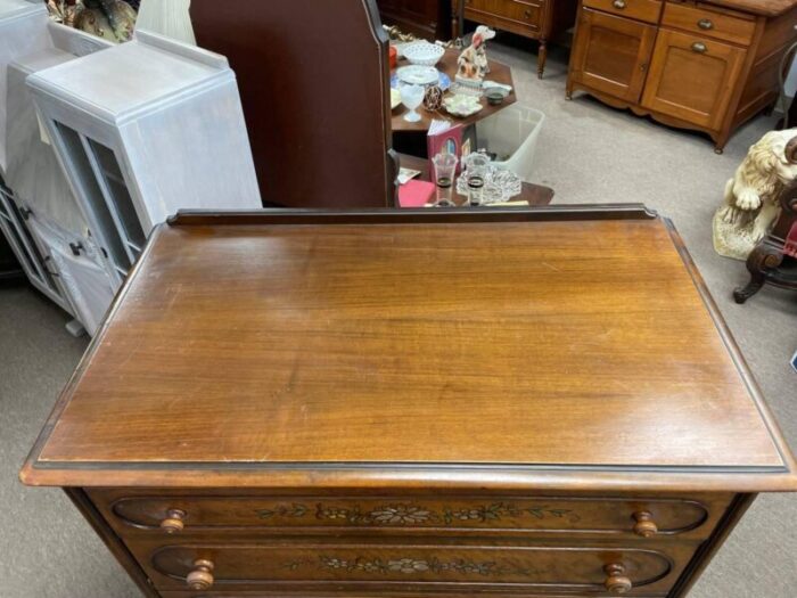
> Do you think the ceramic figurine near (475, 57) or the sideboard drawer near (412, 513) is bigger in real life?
The sideboard drawer.
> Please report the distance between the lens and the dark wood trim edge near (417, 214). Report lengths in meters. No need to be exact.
1.5 m.
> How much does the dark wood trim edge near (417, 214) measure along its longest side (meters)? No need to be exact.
0.9 m.
